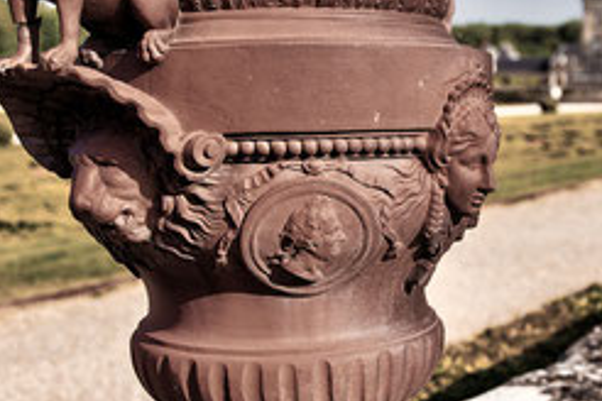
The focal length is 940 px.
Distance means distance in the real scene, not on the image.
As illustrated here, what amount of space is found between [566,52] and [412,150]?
69333mm

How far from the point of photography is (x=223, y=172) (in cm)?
146

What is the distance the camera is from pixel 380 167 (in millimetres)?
1495

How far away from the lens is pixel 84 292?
21.5ft

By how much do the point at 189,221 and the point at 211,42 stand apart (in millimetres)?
269

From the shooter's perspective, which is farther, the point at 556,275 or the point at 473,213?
the point at 556,275

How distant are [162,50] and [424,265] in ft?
1.86

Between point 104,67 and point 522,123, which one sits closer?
point 104,67

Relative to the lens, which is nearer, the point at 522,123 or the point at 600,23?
the point at 522,123

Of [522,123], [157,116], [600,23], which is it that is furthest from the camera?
[600,23]

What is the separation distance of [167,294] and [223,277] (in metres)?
0.15

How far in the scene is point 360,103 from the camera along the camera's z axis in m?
1.44

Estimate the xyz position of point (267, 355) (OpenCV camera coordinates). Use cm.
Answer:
(-5, 25, 153)

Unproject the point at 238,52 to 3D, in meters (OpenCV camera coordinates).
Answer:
(-0.09, -0.22, 1.42)

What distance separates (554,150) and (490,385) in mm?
13018

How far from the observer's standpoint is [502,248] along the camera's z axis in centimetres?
761

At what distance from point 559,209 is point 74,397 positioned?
248 inches

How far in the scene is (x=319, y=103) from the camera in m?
1.43

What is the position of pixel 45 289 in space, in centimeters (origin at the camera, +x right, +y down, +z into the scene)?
(-166, 59, 656)

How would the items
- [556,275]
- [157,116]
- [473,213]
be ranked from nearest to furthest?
[157,116] < [473,213] < [556,275]

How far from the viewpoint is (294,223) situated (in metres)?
1.45

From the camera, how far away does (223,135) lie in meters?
1.45

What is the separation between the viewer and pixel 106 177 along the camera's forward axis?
1515 millimetres
